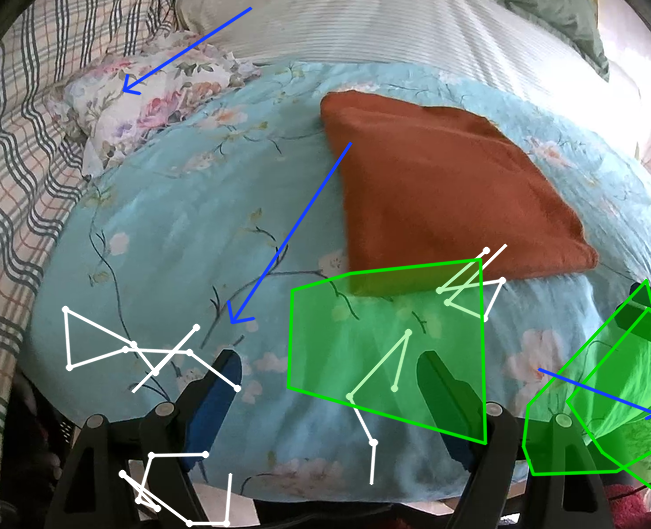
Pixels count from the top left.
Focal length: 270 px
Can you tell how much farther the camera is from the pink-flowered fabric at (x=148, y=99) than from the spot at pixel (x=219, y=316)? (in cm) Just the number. 18.9
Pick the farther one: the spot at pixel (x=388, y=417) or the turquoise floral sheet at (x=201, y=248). turquoise floral sheet at (x=201, y=248)
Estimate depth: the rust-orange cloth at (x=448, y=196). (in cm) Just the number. 19.2
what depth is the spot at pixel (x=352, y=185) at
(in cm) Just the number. 19.8
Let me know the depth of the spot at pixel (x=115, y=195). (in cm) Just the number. 27.5
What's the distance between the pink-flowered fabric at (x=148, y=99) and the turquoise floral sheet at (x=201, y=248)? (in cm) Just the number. 39.3
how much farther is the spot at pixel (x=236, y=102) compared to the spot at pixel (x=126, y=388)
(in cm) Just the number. 29.2
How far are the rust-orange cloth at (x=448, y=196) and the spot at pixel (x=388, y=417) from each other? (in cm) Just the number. 16.2
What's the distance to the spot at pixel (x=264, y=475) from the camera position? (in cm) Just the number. 11.9
